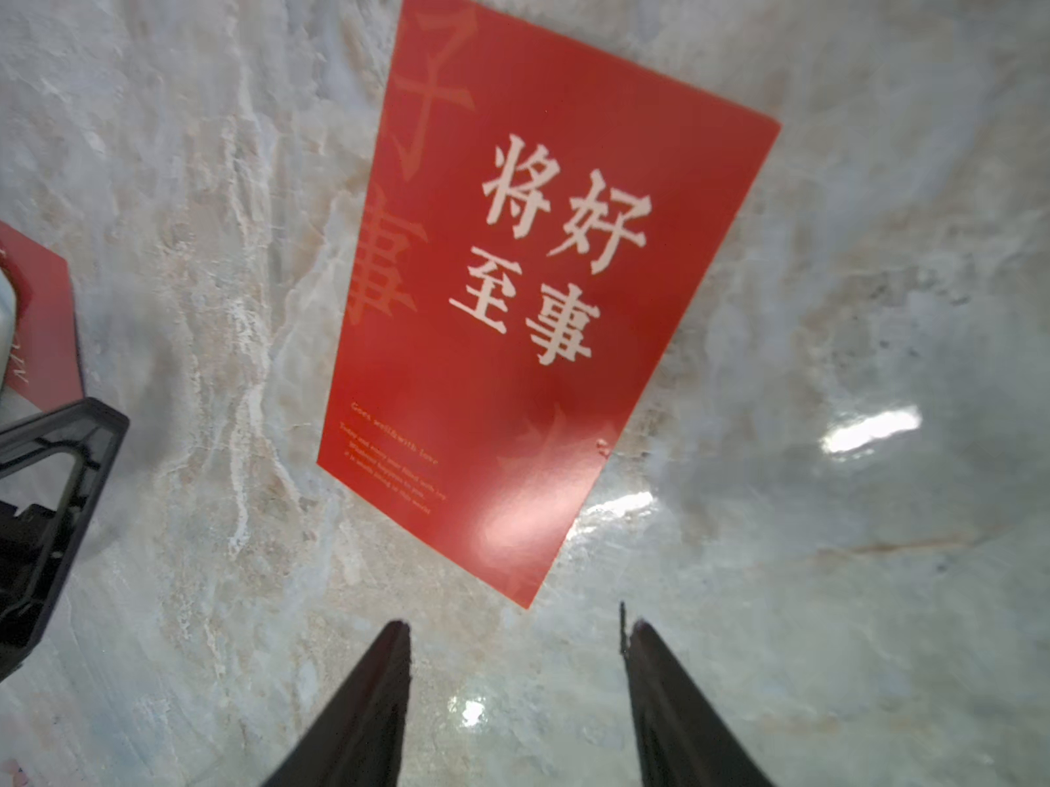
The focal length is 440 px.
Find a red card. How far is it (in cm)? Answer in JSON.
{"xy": [564, 173], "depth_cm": 11.2}
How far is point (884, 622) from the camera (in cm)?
11.3
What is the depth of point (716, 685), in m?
0.137
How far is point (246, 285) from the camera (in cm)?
16.2
